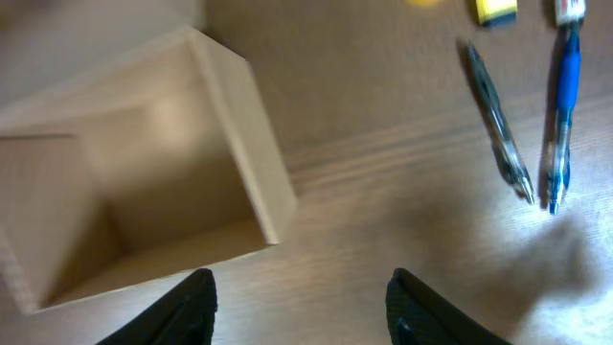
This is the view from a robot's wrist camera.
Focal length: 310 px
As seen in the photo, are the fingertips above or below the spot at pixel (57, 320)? The fingertips appear above the spot at pixel (57, 320) in the photo.
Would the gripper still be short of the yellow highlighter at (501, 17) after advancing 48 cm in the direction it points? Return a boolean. False
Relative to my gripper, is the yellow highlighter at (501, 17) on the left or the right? Right, no doubt.
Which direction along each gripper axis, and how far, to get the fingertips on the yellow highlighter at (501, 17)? Go 15.0 cm to the right, 7.6 cm up and 19.6 cm forward.
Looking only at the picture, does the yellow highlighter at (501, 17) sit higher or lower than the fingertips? In the picture, the yellow highlighter at (501, 17) appears higher than the fingertips.
